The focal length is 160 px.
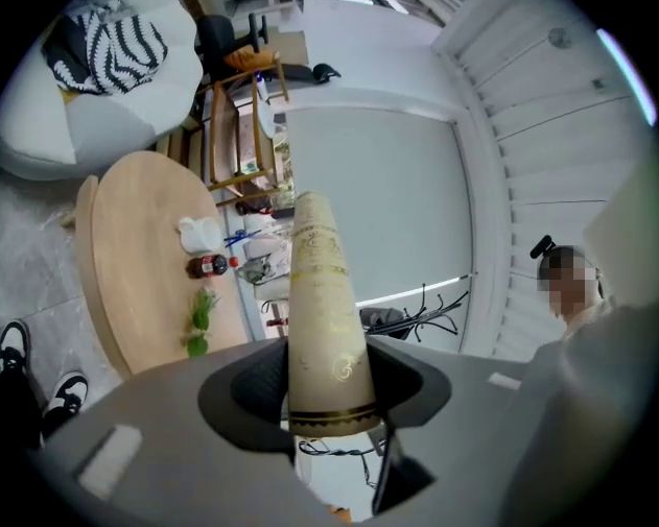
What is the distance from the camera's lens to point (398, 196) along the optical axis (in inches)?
47.79

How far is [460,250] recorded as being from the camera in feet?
4.414

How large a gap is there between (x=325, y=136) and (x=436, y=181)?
3.520ft

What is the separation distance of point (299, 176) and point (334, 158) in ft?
1.072

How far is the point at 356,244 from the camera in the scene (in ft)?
4.132

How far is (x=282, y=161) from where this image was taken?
1102 mm

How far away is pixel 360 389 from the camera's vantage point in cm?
7.1

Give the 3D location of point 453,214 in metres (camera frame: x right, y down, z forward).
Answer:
(1.217, -0.476, 1.276)

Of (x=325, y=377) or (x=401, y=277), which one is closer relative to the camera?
(x=325, y=377)

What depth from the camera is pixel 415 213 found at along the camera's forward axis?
124.9 cm

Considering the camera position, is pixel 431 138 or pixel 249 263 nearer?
pixel 249 263

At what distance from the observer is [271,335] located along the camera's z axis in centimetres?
117.4

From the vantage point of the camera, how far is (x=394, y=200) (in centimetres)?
121.8

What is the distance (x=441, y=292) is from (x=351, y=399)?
5.783 ft

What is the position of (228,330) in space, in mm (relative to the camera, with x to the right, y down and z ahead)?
(-366, 245, 488)

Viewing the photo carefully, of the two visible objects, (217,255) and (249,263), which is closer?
(217,255)

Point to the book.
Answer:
(324, 320)

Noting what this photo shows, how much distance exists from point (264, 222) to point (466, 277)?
2014 millimetres
